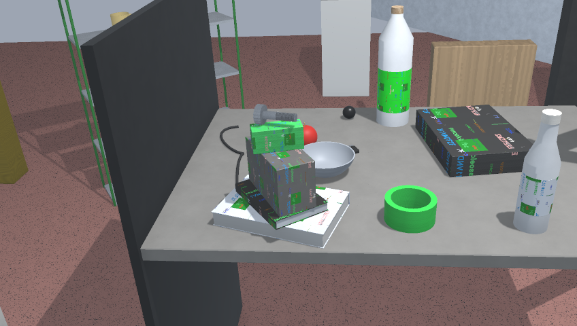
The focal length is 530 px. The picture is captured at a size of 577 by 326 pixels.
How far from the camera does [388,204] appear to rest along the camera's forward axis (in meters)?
1.012

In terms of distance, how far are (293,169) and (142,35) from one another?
390 millimetres

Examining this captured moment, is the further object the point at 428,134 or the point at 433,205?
the point at 428,134

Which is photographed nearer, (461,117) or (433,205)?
(433,205)

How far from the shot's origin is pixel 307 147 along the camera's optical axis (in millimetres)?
1264

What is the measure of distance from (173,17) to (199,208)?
43.8 centimetres

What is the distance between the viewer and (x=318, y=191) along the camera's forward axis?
3.592 feet

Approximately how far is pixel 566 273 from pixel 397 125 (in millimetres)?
1154

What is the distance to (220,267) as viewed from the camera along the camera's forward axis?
65.11 inches

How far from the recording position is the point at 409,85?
140.8 centimetres

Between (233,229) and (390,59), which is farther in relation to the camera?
(390,59)

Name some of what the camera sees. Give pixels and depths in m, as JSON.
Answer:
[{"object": "ball", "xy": [349, 112], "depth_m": 1.480}, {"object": "bottle", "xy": [394, 70], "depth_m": 1.367}, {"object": "box", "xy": [284, 178], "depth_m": 0.951}]

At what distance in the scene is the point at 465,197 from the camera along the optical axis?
1.108 m

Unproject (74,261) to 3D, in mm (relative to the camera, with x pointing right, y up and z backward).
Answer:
(-927, -429, -2301)

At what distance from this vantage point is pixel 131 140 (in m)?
0.963

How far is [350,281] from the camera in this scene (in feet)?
6.888

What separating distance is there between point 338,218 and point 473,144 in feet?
1.276

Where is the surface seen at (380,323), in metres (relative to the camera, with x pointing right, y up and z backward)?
(0.328, -0.573, -1.892)
